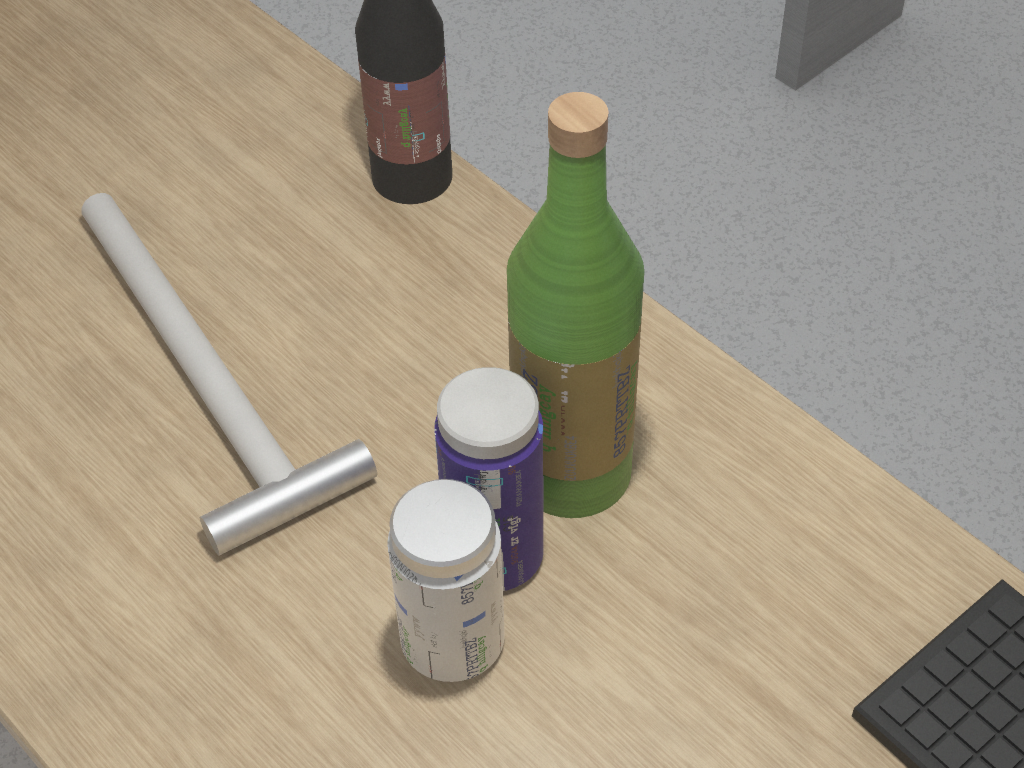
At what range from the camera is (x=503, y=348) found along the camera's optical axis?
1126 millimetres

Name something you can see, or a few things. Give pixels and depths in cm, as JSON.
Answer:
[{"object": "bottle", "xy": [578, 317], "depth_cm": 89.2}]

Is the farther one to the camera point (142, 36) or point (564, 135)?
point (142, 36)

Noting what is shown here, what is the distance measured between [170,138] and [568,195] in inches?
20.07

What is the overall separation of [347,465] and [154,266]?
22.6cm

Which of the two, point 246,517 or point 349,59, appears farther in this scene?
point 349,59

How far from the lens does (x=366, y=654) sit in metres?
0.98

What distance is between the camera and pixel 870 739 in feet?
3.08

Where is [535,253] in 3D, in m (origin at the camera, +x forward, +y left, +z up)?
(0.887, -0.013, 0.070)

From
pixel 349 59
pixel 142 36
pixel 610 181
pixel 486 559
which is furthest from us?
pixel 349 59

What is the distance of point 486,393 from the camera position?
910 mm

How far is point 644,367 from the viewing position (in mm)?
1114

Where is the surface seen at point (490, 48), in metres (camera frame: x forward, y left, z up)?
(2.415, 0.031, 0.487)

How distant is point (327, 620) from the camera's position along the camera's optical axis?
99.4 centimetres

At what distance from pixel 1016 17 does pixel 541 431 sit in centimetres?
177.6

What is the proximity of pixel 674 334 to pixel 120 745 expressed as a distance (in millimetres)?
450

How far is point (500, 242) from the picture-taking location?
1.19 meters

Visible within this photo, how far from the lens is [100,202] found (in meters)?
1.19
